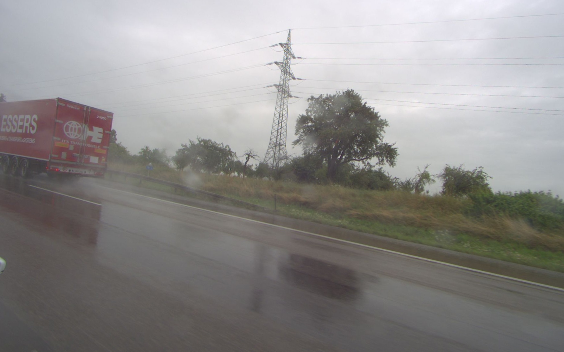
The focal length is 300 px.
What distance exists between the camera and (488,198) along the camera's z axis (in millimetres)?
15374

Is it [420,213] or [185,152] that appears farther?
[185,152]

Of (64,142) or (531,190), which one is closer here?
(64,142)

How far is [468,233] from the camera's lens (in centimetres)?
1372

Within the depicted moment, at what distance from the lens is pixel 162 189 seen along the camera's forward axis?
2054 cm

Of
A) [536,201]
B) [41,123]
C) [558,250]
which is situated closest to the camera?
[558,250]

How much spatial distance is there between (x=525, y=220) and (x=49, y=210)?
21.9 metres

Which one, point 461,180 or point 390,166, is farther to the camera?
point 461,180

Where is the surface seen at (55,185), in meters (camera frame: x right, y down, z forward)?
(-9.31, 0.39, 12.51)

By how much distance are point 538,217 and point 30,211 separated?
22.9 m

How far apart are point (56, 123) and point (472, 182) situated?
59.9 metres

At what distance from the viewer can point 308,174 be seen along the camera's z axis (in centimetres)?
6286

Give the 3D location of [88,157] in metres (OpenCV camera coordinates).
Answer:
(-9.36, -0.85, 14.75)

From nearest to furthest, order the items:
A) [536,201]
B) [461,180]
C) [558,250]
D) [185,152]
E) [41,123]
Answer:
1. [558,250]
2. [41,123]
3. [536,201]
4. [185,152]
5. [461,180]

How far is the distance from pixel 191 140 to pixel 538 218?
126 ft

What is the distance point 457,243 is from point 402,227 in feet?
8.32

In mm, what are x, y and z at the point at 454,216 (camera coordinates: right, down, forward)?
(8574, 1946, 14667)

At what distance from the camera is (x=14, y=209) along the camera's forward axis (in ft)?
42.4

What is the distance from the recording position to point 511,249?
1031cm

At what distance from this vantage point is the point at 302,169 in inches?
2527

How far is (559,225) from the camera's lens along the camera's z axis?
13266 millimetres

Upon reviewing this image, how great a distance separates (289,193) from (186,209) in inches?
360

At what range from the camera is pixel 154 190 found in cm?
2319
